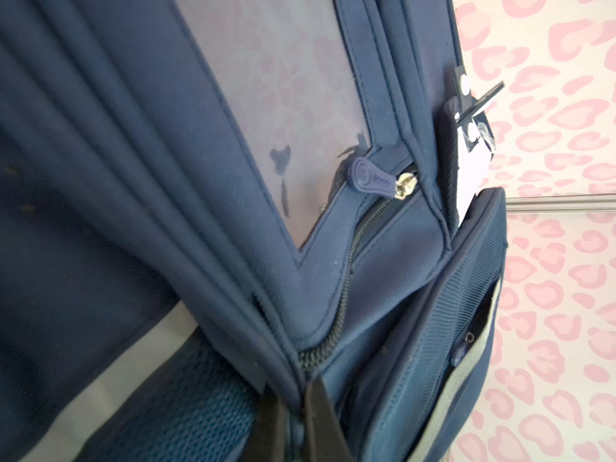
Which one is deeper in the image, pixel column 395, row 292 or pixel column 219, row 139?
Pixel column 395, row 292, I'd say.
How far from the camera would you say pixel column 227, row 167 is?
It's 6.1 cm away.
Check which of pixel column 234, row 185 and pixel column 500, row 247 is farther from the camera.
Pixel column 500, row 247 is farther.
